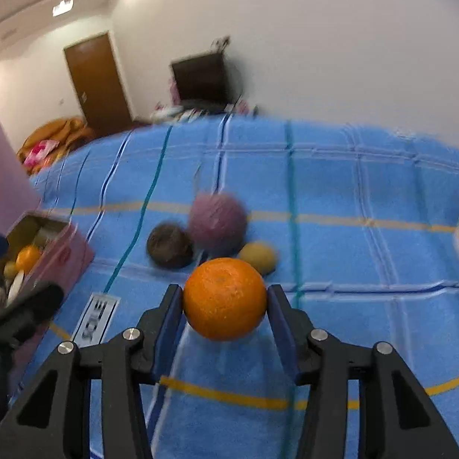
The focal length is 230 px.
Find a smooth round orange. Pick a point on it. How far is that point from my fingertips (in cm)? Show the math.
Where the fingertips would meet: at (225, 294), depth ≈ 12.9 cm
Smooth round orange: at (223, 291), depth ≈ 10.6 cm
Ahead = object depth - fingertip depth = 10.6 - 12.9 = -2.3 cm
Right of the fingertips ≈ -0.1 cm
Down from the fingertips ≈ -0.8 cm
Distance = √(ahead² + right² + down²) = √((-2.3)² + (-0.1)² + (-0.8)²) = 2.4 cm
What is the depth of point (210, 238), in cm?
16.8
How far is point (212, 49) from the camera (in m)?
1.41
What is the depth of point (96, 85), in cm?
300.0
